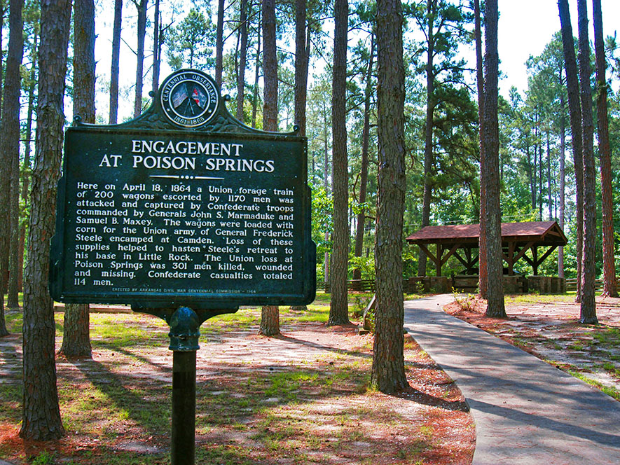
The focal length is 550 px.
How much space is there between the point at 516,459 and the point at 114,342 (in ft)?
30.0

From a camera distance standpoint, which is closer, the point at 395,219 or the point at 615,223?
the point at 395,219

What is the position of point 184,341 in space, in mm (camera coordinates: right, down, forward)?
(-823, 715, 3614)

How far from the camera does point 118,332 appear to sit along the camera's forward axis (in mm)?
13108

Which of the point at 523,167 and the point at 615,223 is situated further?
the point at 523,167

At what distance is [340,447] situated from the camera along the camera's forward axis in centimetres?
473

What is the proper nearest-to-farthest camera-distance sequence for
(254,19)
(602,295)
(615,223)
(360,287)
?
(602,295) → (254,19) → (360,287) → (615,223)

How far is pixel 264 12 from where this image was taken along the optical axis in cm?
1270

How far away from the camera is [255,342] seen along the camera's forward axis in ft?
38.4

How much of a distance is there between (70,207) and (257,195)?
129 cm

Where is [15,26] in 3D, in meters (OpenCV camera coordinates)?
(-7.46, -5.23, 13.96)

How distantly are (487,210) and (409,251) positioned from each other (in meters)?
21.2

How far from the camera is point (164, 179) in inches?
154

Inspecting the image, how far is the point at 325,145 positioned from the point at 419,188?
19608 mm

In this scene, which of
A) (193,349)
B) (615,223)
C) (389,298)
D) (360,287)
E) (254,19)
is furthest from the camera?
(615,223)

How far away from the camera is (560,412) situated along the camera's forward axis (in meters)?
5.44

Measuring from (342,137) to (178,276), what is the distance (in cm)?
1132

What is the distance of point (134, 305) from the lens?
3734mm

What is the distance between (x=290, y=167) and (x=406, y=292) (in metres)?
24.5

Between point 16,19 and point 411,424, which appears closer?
point 411,424

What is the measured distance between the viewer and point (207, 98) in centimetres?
395

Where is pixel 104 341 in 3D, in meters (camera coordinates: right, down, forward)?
(-4.29, 2.28, 11.51)

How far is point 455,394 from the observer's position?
6478mm
